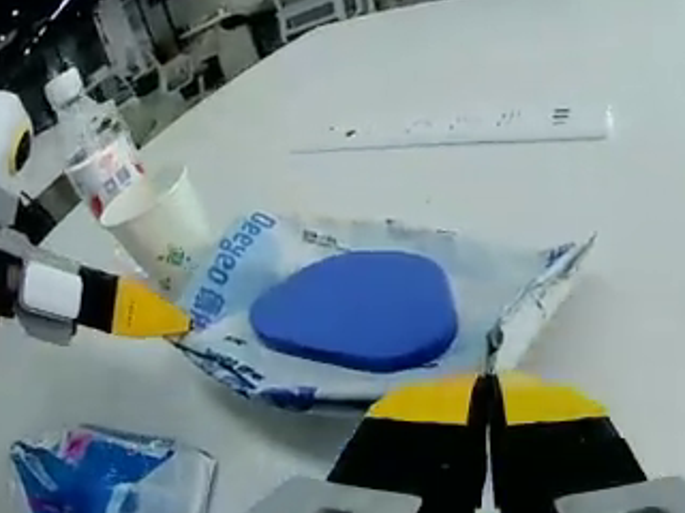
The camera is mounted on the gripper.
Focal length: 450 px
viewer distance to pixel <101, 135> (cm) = 31.1
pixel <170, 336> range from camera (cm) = 23.4
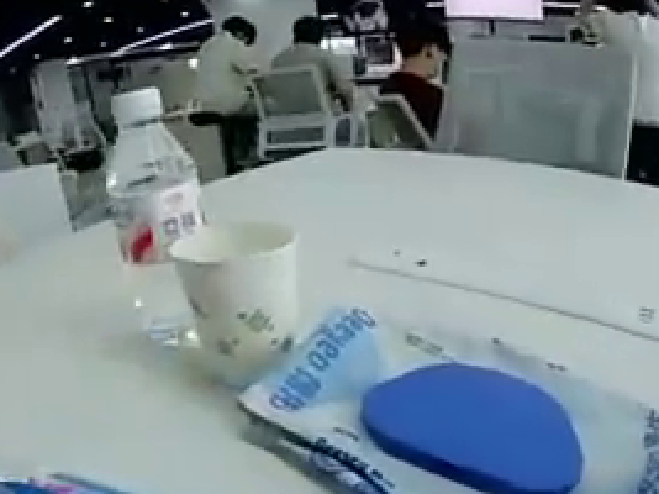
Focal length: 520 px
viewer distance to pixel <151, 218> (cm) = 32.5
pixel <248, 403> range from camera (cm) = 25.5
